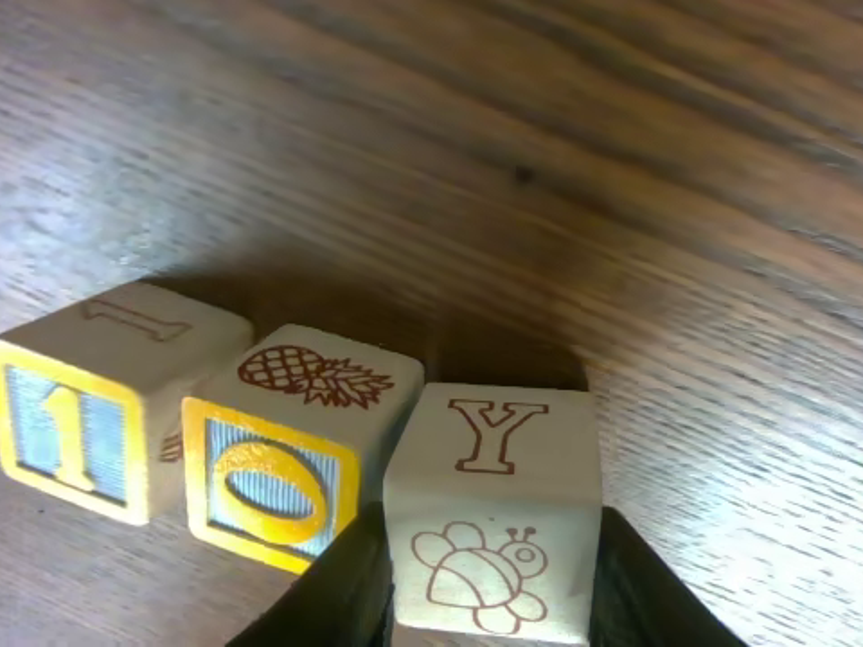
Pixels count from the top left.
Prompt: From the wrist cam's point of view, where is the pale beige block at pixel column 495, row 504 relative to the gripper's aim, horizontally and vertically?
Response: Right by 1 millimeter; up by 15 millimeters

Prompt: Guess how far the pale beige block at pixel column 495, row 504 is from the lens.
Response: ~80 millimeters

